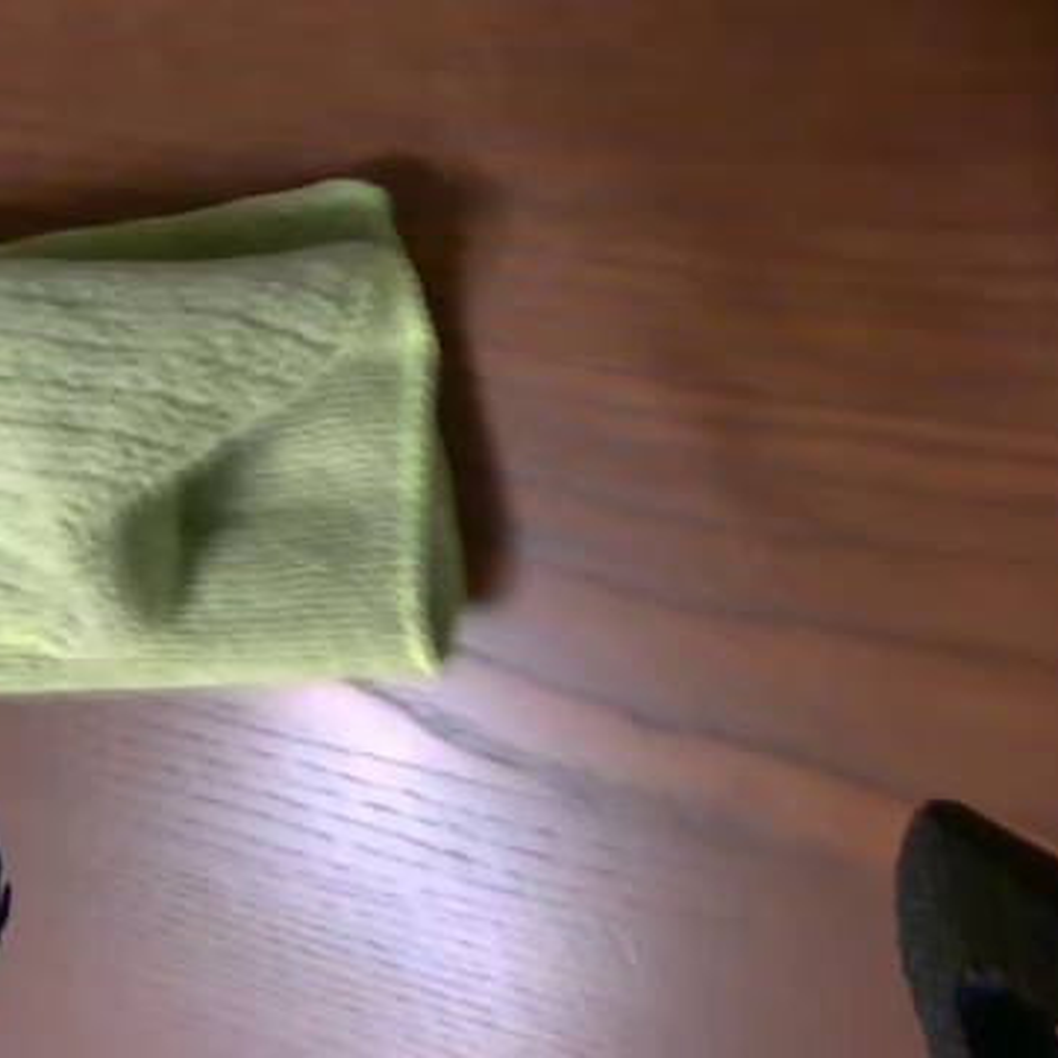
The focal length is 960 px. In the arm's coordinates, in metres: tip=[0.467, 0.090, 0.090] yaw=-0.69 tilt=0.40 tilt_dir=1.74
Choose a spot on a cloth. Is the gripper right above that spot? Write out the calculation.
Cloth: pixel (42, 465)
Going straight down, the gripper lands at: (588, 624)
Gap right in the picture ≈ -0.099 m
Gap up in the picture ≈ 0.029 m
Picture right, in the arm's axes = (cos(yaw), sin(yaw)) = (cos(-0.69), sin(-0.69)) = (0.771, -0.637)
Picture up, in the arm's axes = (-sin(yaw), cos(yaw)) = (0.637, 0.771)
Move = gap right * picture right + gap up * picture up = -0.099 * (0.771, -0.637) + 0.029 * (0.637, 0.771) = (-0.058, 0.085) m
Goal = tip + move = (0.467, 0.090) + (-0.058, 0.085) = (0.409, 0.175) m
Distance to move = sqrt((-0.058)^2 + 0.085^2) = 0.103 m
Lined up (within 0.02 m)? 0.103 >= 0.02, so no
